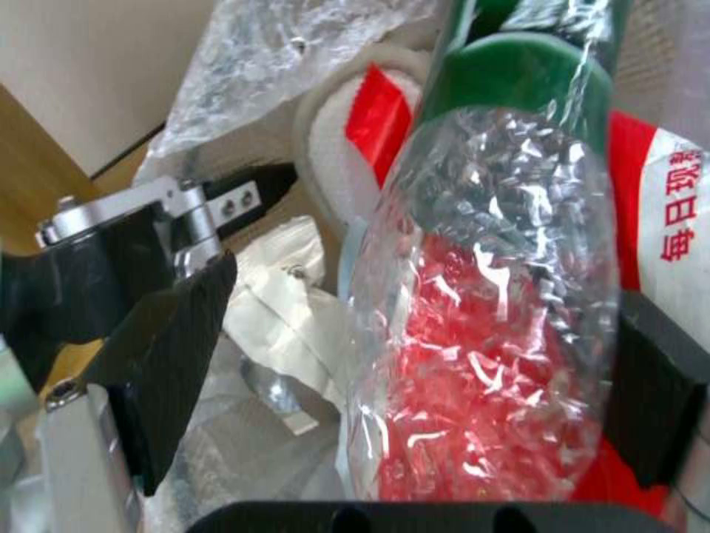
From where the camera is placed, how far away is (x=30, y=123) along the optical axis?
0.759 meters

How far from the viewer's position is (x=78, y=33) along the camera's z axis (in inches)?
28.27

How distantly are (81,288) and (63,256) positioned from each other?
0.040ft

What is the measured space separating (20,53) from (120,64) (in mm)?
161

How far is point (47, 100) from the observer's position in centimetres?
75.0

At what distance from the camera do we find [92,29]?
2.383 feet

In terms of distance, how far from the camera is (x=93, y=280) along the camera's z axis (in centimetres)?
15.1

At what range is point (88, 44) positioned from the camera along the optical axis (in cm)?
73.5

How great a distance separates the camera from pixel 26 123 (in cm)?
75.7

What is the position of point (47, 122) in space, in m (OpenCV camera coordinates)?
(-0.666, -0.228, 0.768)

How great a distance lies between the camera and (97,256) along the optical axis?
0.150 m

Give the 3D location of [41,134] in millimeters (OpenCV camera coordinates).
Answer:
(-687, -212, 777)

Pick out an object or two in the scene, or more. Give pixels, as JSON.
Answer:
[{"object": "crumpled clear green-label bottle", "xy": [488, 311]}]
